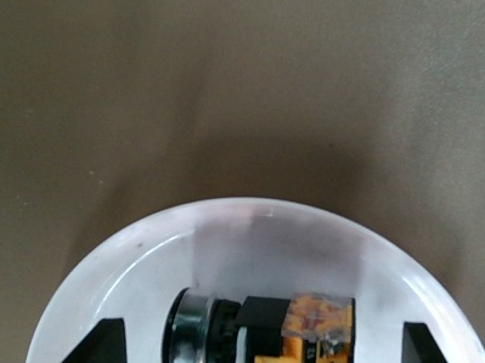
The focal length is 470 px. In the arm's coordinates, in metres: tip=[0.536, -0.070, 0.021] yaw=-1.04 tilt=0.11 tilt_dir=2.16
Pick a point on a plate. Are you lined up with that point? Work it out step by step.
Plate: pixel (232, 248)
Where the gripper would land: (268, 333)
Offset right in the image ≈ -0.015 m
Offset up in the image ≈ 0.025 m
Image right, in the arm's axes = (cos(yaw), sin(yaw)) = (cos(-1.04), sin(-1.04)) = (0.506, -0.862)
Image up, in the arm's axes = (-sin(yaw), cos(yaw)) = (0.862, 0.506)
Move = offset right * image right + offset up * image up = -0.015 * (0.506, -0.862) + 0.025 * (0.862, 0.506) = (0.014, 0.026) m
New position = tip + move = (0.536, -0.070) + (0.014, 0.026) = (0.550, -0.044) m
Length of the move = sqrt(0.014^2 + 0.026^2) = 0.030 m
Lined up (within 0.02 m)? 0.030 >= 0.02, so no
